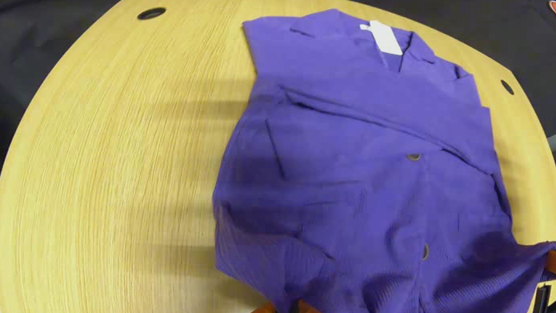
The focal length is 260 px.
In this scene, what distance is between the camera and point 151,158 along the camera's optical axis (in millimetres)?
246

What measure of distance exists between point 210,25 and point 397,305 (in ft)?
1.562

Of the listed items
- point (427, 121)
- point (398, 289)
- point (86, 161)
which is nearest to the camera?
point (398, 289)

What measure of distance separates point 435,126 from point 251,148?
10.01 inches

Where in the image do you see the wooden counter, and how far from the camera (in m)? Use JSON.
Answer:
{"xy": [108, 191], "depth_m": 0.225}

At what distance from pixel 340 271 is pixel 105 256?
0.234 m

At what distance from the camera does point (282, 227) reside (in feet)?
0.722

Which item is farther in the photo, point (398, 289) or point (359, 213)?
point (359, 213)

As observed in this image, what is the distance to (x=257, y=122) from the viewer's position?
27.1 cm

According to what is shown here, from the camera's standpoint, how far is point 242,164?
9.81 inches

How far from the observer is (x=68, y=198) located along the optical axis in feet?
0.702

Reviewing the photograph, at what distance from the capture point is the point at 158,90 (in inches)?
11.17

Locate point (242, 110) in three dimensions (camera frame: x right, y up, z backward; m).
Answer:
(-0.039, 0.059, -0.282)

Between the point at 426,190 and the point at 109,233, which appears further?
the point at 426,190

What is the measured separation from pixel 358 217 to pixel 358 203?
16mm

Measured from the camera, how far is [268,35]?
1.117 feet

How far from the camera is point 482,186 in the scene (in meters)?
0.279

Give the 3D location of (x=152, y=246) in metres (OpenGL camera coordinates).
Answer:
(-0.122, -0.092, -0.208)
